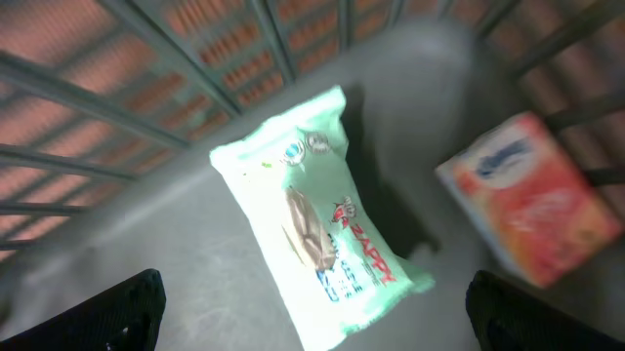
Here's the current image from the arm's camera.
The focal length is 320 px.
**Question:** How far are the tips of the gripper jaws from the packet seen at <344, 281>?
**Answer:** That's about 5.9 cm.

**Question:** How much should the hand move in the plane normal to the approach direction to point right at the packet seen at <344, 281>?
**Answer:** Move 1.5 cm right and 3.9 cm down.

